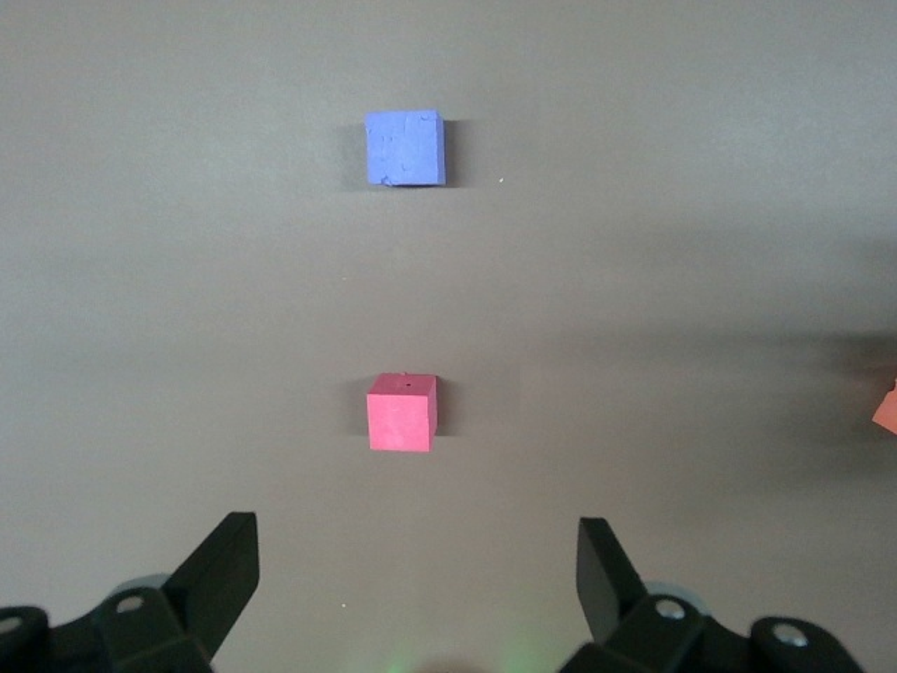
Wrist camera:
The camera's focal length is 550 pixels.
Check the distance from my fingertips to the purple-blue cube at 404,147. (in m) Answer in JSON.
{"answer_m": 0.370}
Do I correct left or right to get aligned with the pinkish-red cube at 404,412? Answer in JSON.
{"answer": "left"}
Camera-to-pinkish-red cube at 404,412 range, in m? Answer in JSON.
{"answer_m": 0.522}
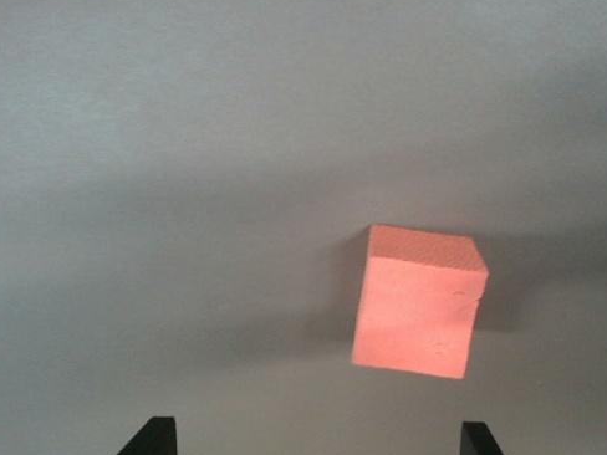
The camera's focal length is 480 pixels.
Check the distance from my fingertips to the orange block at 418,298. (in m) Answer in JSON.
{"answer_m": 0.096}
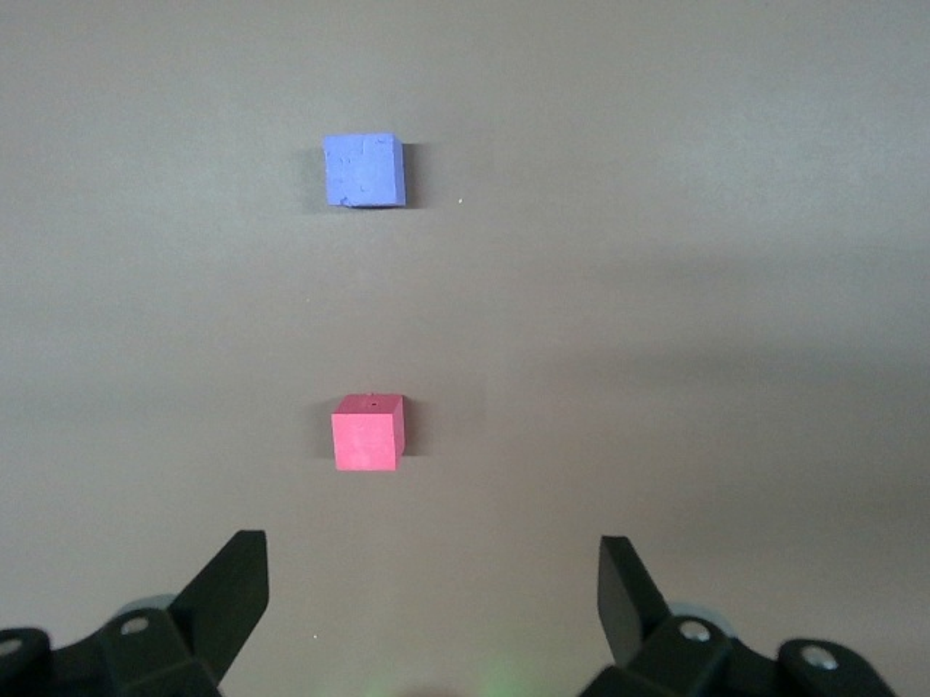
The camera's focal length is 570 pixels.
Check the distance from my fingertips to the pinkish-red cube at 366,434. (in m) Answer in JSON.
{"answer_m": 0.388}
